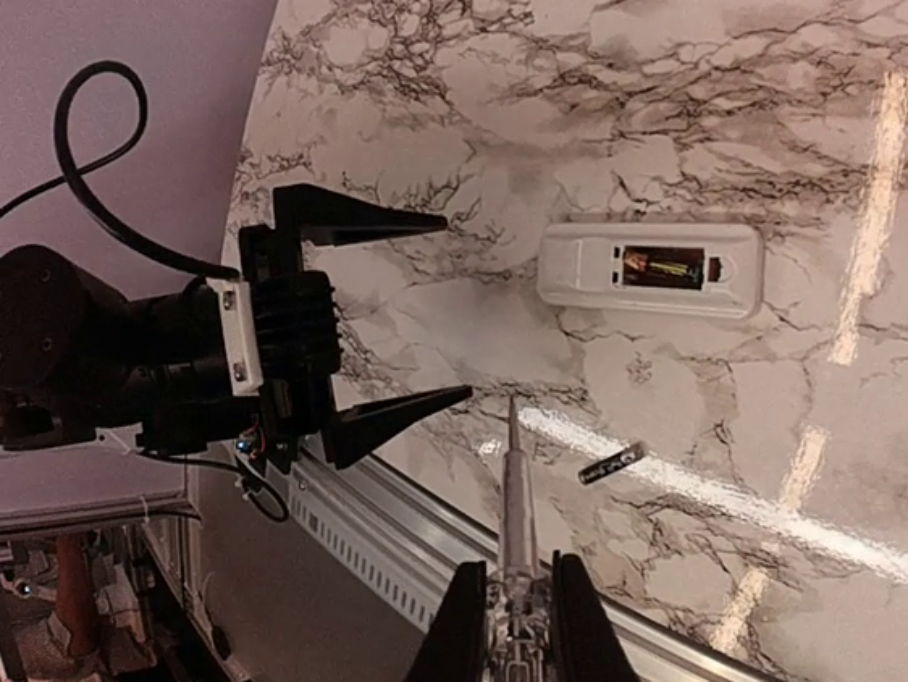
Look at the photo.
1. Would turning the camera right reduce the error in centring the remote? Answer in JSON.
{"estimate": "yes"}
2. Is the remote closer to the image's left edge than to its right edge? Answer in JSON.
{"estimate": "no"}
